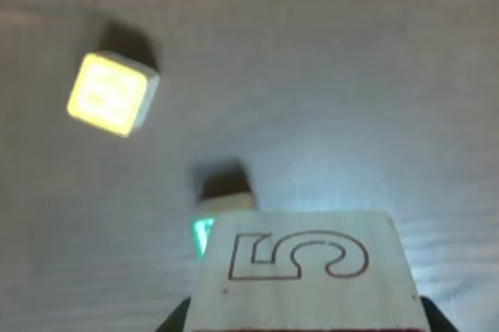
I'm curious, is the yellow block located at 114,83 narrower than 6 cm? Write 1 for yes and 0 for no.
1
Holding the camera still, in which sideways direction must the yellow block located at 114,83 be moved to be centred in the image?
right
